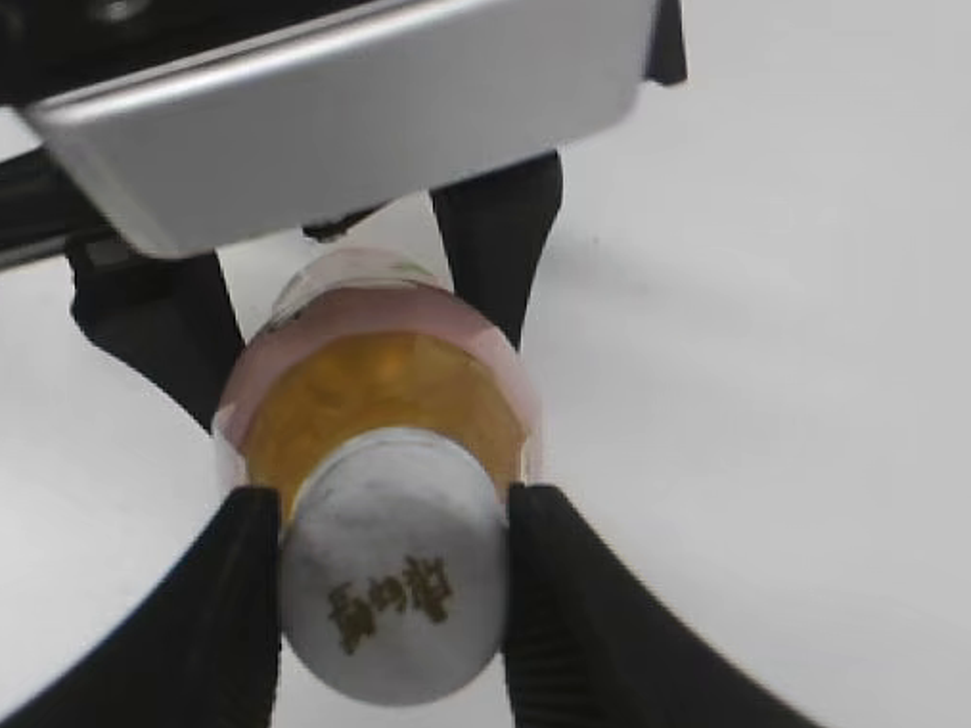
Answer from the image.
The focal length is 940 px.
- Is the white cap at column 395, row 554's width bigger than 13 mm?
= Yes
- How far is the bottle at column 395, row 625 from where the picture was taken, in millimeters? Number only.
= 105
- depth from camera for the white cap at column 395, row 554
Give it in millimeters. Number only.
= 103
